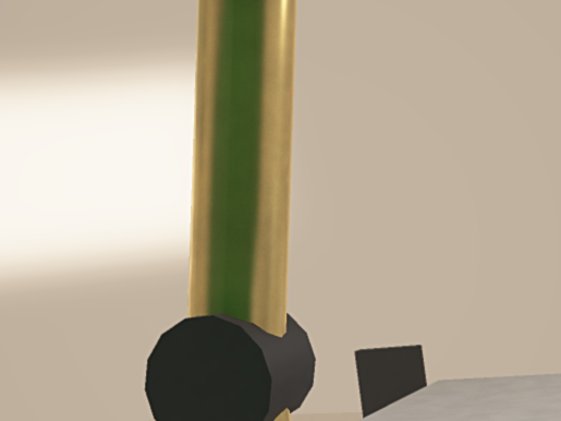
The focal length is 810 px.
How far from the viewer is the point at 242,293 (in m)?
0.455

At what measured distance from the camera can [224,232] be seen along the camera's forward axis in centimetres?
45.6

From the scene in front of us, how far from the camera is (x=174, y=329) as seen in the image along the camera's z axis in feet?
1.479

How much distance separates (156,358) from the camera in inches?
17.87

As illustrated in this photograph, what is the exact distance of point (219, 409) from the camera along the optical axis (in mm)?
440

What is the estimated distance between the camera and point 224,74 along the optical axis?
0.461 metres

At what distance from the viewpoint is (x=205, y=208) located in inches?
18.23

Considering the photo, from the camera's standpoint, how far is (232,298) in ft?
1.493
